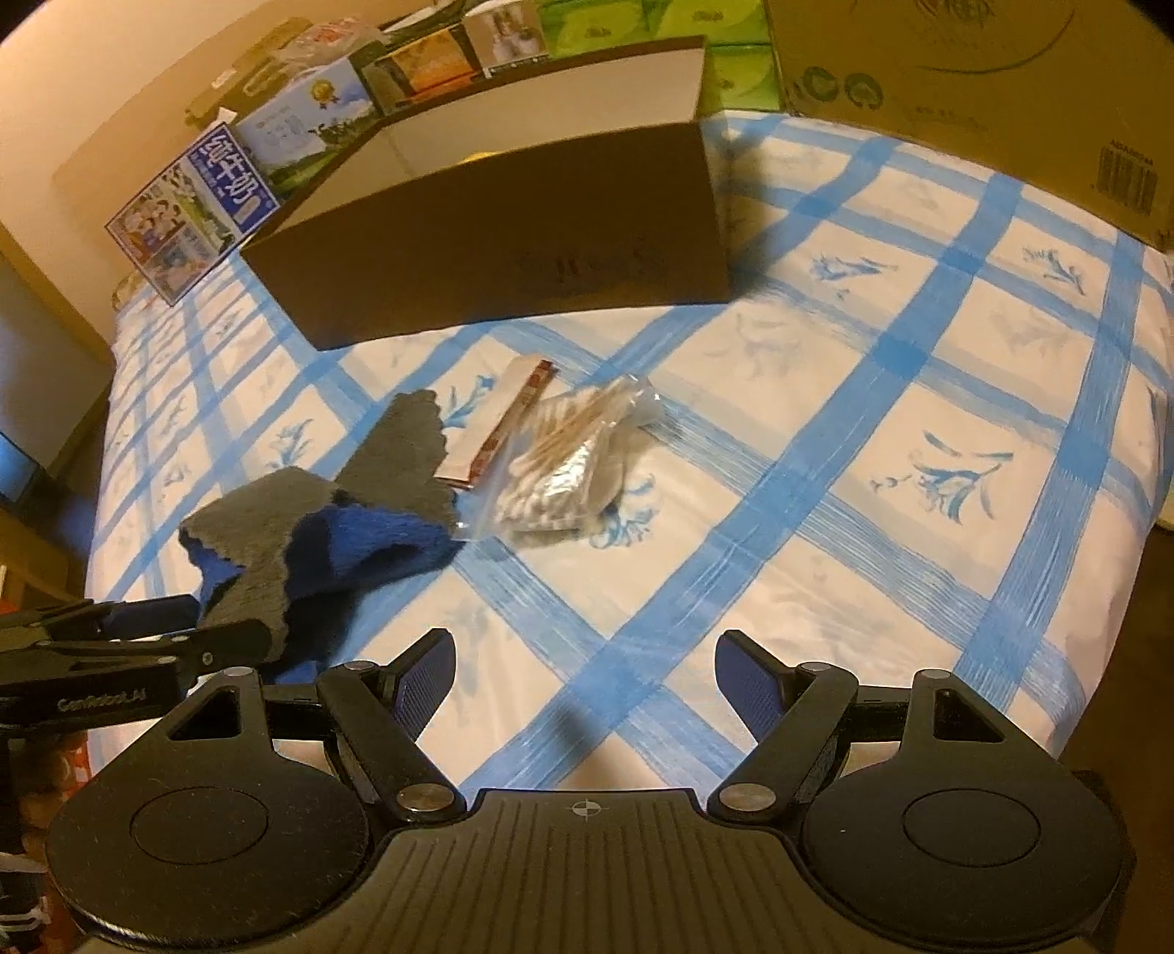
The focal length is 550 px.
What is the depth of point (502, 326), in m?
0.349
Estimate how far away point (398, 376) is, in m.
0.358
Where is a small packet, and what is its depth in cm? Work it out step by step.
Location: (556, 475)
Endpoints: (515, 531), (631, 376)
Size in pixels = √((631 − 515)² + (531 − 376)²) = 194 px
Real size ≈ 9.1 cm
Depth = focal length × real size ÷ size in pixels = 550 × 9.1 ÷ 194 = 25.8 cm
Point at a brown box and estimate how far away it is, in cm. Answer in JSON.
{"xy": [593, 203], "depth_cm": 26.2}
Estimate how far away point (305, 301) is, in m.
0.363
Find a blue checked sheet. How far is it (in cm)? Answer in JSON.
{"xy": [910, 459], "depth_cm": 21.7}
